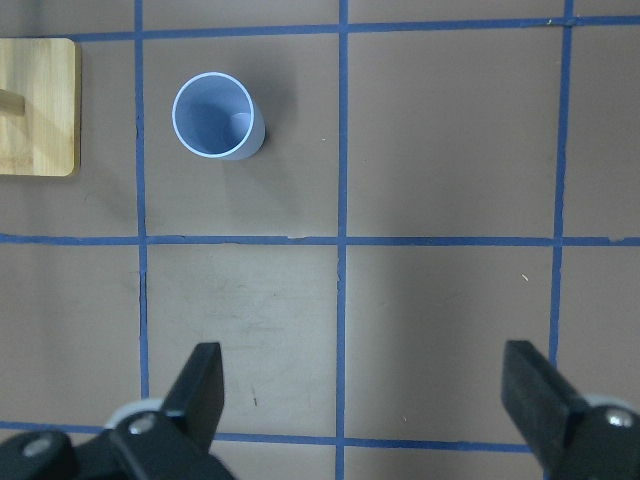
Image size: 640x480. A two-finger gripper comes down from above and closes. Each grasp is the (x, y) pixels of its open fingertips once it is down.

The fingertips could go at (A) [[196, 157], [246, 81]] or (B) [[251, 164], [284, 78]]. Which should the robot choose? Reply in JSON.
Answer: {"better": "A", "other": "slips"}

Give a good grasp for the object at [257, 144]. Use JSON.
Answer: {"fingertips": [[200, 160], [244, 80]]}

